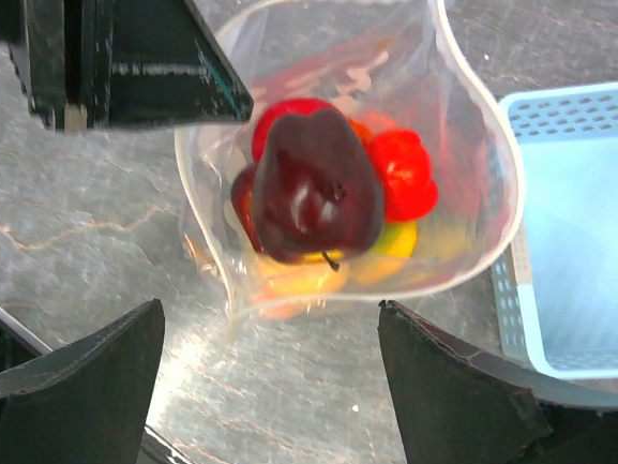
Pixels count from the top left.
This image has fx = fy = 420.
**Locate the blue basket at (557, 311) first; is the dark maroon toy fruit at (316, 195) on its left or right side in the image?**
left

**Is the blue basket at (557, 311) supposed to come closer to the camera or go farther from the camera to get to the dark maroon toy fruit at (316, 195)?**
closer

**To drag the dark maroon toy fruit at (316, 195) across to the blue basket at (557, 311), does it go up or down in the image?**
down

